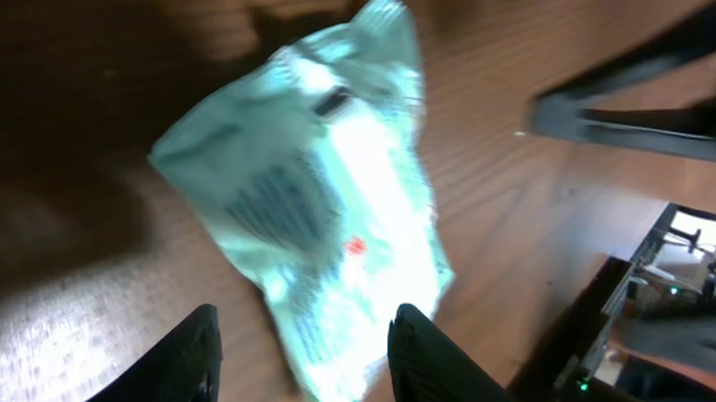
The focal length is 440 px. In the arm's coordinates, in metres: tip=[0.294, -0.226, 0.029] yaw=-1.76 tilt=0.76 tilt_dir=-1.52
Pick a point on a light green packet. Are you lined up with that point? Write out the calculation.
Light green packet: pixel (287, 157)
Going straight down, the gripper lands at: (207, 265)
Gap right in the image ≈ 0.009 m
Gap up in the image ≈ 0.035 m
Image right, in the arm's axes = (cos(yaw), sin(yaw)) = (cos(-1.76), sin(-1.76)) = (-0.188, -0.982)
Image up, in the arm's axes = (-sin(yaw), cos(yaw)) = (0.982, -0.188)
Move = gap right * image right + gap up * image up = 0.009 * (-0.188, -0.982) + 0.035 * (0.982, -0.188) = (0.033, -0.015) m
Goal = tip + move = (0.294, -0.226) + (0.033, -0.015) = (0.327, -0.241) m
Length of the move = sqrt(0.033^2 + (-0.015)^2) = 0.036 m
Lined up (within 0.02 m)? 0.036 >= 0.02, so no
